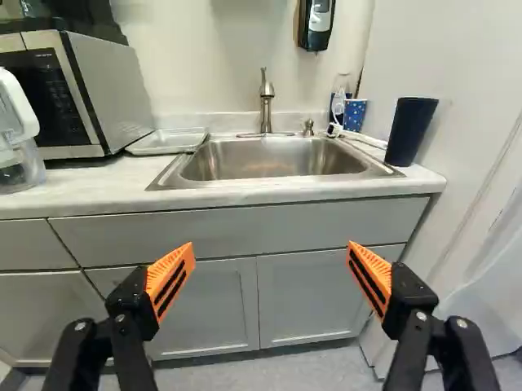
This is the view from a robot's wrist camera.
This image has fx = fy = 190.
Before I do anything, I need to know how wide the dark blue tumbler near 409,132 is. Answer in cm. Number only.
7.9
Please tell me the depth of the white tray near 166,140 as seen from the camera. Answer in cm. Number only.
77.9
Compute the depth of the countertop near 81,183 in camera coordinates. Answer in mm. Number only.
467
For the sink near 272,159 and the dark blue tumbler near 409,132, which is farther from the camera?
sink
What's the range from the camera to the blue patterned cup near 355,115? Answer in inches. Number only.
31.3
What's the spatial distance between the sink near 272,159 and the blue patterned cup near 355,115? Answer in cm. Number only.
38.2
